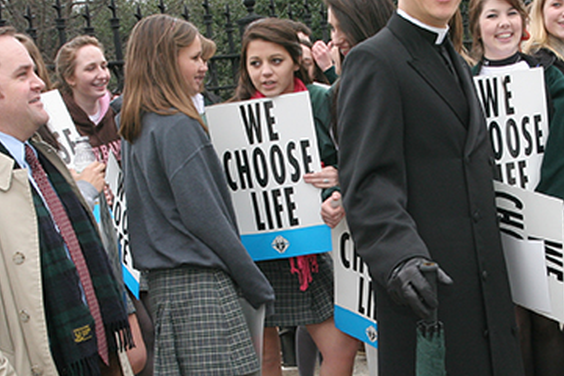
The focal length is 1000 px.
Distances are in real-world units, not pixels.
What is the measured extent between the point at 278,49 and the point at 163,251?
104 centimetres

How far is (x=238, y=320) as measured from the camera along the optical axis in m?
3.55

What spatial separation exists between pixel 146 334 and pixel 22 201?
6.27ft

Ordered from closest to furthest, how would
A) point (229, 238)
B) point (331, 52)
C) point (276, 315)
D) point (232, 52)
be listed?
point (229, 238)
point (276, 315)
point (331, 52)
point (232, 52)

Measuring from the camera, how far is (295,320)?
4.15m

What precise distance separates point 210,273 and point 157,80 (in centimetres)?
71

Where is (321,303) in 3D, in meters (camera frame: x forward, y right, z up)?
(4.20, 0.17, -0.49)

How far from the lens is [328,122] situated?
421 cm

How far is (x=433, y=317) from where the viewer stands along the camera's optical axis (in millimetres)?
2648

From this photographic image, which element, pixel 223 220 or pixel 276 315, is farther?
pixel 276 315

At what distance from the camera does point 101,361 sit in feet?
9.47

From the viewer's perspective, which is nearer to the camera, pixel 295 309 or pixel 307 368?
pixel 295 309

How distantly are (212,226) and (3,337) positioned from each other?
1026mm

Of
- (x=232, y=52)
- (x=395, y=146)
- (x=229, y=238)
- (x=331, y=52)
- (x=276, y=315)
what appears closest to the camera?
(x=395, y=146)

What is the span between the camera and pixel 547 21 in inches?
165

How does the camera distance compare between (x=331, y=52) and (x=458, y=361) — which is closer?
(x=458, y=361)

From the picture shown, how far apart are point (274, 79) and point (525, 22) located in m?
1.10

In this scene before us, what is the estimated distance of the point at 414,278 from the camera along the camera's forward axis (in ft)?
8.37

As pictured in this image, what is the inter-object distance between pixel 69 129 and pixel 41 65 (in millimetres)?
328

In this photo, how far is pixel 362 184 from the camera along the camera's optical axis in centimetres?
276

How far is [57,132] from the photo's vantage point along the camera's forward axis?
3959mm

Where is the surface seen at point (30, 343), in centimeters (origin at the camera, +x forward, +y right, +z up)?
(261, -64, -40)

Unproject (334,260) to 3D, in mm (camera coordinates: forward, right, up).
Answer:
(4047, 213, -296)
